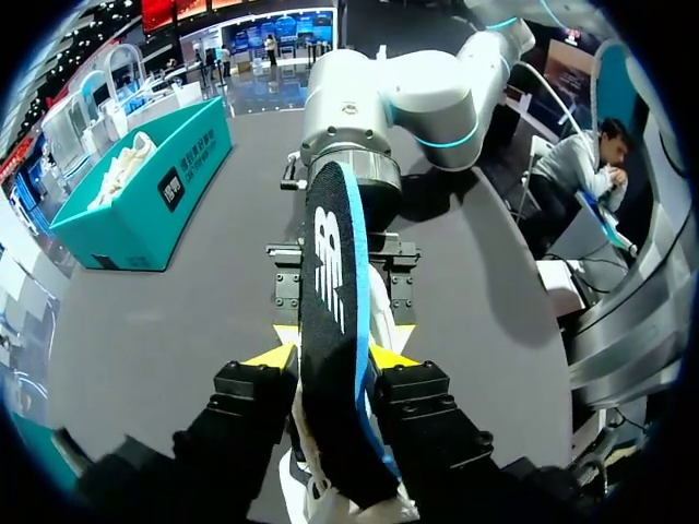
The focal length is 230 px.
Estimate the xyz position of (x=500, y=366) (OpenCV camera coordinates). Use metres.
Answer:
(0.198, 0.131, 0.211)

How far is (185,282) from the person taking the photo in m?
0.270

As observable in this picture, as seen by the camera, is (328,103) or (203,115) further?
(203,115)

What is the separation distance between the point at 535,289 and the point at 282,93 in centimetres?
454.8

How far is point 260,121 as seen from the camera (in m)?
0.588

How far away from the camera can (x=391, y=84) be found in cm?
19.8

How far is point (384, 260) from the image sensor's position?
0.197m

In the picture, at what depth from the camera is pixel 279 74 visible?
12.462 ft

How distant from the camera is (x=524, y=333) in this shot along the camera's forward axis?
23.3cm

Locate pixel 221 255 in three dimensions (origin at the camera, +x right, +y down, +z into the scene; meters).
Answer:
(-0.168, -0.006, 0.297)

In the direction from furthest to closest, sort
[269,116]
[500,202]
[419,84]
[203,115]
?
1. [269,116]
2. [500,202]
3. [203,115]
4. [419,84]

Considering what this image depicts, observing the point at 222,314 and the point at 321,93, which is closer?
the point at 321,93

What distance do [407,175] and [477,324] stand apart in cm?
30.4

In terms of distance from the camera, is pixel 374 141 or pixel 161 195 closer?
pixel 374 141

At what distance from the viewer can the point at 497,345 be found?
0.227m

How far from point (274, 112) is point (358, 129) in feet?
2.039

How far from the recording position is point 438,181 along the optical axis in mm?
413

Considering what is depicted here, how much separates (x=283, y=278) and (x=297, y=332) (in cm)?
4.6

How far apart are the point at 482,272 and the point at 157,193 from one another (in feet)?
1.586

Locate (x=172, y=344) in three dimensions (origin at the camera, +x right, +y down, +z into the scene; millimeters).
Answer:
(-209, 105, 219)

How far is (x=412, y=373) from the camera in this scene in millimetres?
82

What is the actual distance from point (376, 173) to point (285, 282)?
113 mm

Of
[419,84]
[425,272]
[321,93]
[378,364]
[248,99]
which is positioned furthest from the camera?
[248,99]
